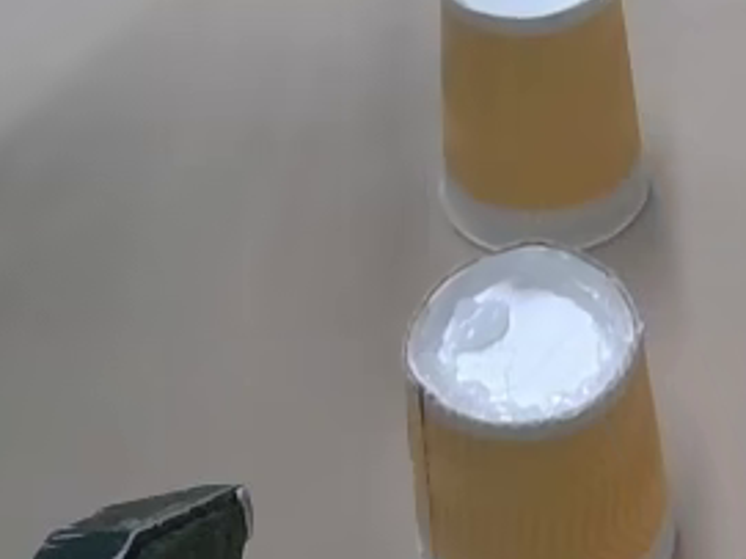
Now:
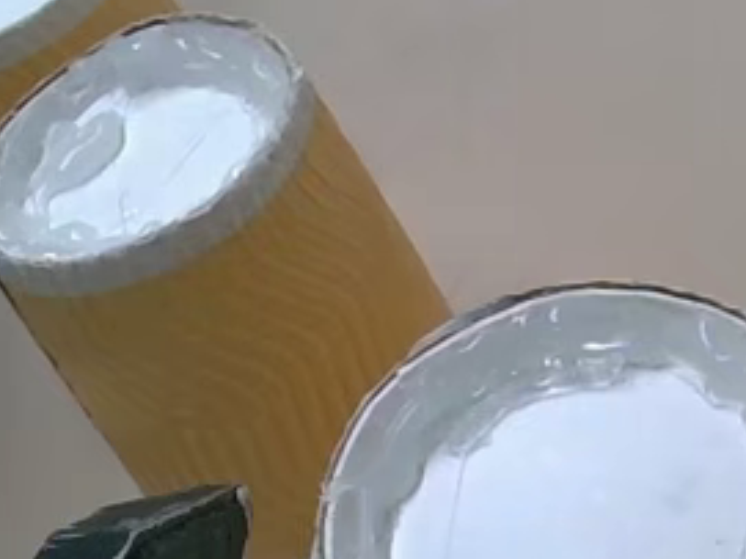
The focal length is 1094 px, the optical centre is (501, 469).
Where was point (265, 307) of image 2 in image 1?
[586, 462]
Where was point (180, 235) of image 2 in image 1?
[557, 417]
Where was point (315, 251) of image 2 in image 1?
[622, 428]
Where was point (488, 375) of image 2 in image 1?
out of view
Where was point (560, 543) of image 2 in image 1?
out of view
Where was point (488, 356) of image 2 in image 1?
out of view
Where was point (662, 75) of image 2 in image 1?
out of view
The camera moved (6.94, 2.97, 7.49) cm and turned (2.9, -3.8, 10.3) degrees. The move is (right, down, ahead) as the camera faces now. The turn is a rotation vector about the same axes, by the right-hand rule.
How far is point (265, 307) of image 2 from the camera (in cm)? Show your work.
In image 1: (586, 462)
Lens distortion: small
With the camera's turn undone = (586, 462) rotated by (-2.9, 3.8, -10.3) degrees = (662, 496)
Parallax in x = 662 - 265 = 397 px
Pixels from centre = 662 - 501 = 161 px
Depth = (focal length * move right - pixels from centre * move ahead) / parallax = (1094 * 6.94 - 161 * 7.49) / 397 = (7592.36 - 1205.89) / 397 = 6386.47 / 397 = 16.1 cm
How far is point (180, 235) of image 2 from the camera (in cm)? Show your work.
In image 1: (557, 417)
Lens distortion: small
With the camera's turn undone = (557, 417) rotated by (-2.9, 3.8, -10.3) degrees = (624, 456)
Parallax in x = 624 - 180 = 444 px
Pixels from centre = 624 - 501 = 123 px
Depth = (focal length * move right - pixels from centre * move ahead) / parallax = (1094 * 6.94 - 123 * 7.49) / 444 = (7592.36 - 921.27) / 444 = 6671.09 / 444 = 15.0 cm
